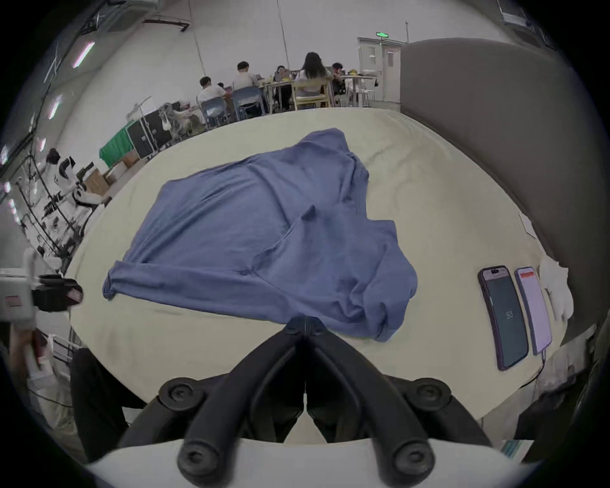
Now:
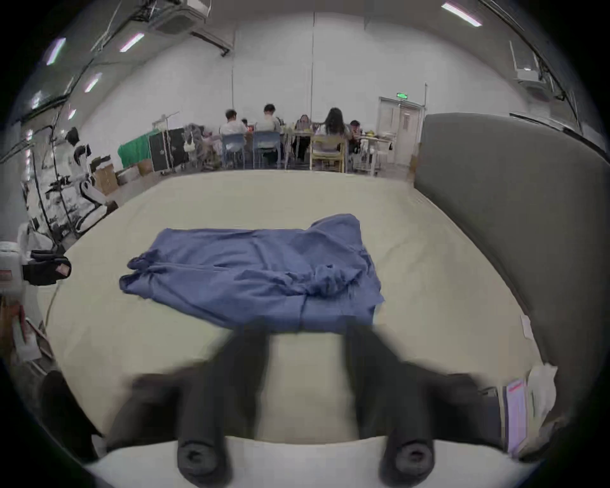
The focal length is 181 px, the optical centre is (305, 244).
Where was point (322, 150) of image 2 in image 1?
[305, 94]
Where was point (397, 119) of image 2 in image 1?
[380, 57]
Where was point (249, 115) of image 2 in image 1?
[224, 78]
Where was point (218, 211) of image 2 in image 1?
[212, 156]
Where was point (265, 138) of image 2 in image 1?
[245, 95]
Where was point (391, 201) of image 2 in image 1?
[377, 122]
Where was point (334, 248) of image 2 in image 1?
[321, 152]
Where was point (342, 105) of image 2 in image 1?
[319, 50]
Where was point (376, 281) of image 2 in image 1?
[364, 171]
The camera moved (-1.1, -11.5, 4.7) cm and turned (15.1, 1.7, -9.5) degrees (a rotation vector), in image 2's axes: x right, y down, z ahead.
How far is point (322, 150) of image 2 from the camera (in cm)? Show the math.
Match in image 1: (305, 94)
Lens distortion: too large to triangulate
Estimated depth ≈ 268.0 cm
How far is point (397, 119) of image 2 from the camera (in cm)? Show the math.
Match in image 1: (380, 57)
Lens distortion: too large to triangulate
Estimated depth ≈ 445.1 cm
